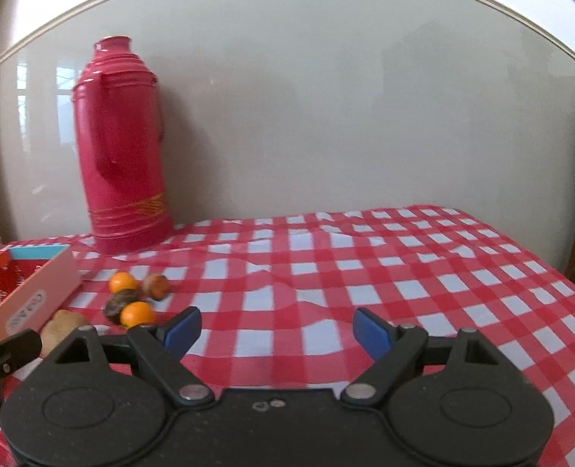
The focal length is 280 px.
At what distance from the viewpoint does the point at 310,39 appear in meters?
0.440

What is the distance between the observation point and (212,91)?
1.526 ft

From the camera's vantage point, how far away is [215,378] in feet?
0.614

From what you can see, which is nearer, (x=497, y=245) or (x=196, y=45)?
(x=497, y=245)

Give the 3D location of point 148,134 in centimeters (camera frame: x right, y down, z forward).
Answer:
(-21.6, -15.7, 38.5)

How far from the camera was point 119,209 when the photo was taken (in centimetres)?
37.6

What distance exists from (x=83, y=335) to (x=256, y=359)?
0.509 feet

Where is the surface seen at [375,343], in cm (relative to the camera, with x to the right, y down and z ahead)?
(3.6, 4.5, 10.6)

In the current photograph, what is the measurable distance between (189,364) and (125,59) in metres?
0.428

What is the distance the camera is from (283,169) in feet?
1.718

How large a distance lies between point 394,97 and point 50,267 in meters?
0.628

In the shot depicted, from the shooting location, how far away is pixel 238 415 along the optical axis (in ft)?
0.158

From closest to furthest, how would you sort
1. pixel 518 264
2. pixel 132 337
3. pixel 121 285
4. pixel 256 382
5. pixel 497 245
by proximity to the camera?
1. pixel 132 337
2. pixel 256 382
3. pixel 121 285
4. pixel 518 264
5. pixel 497 245

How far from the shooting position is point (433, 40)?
43.6 cm

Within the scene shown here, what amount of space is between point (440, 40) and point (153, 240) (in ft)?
2.281

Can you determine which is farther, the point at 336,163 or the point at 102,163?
the point at 336,163

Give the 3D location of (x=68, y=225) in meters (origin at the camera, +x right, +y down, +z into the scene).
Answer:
(-0.527, -0.025, 0.530)

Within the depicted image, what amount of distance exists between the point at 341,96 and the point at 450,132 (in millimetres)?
253

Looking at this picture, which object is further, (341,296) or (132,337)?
(341,296)

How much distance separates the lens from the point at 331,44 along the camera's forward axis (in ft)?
1.456

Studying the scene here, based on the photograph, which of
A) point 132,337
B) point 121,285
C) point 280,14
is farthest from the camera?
point 280,14

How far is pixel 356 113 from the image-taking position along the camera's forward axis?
19.42 inches

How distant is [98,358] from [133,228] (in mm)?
383
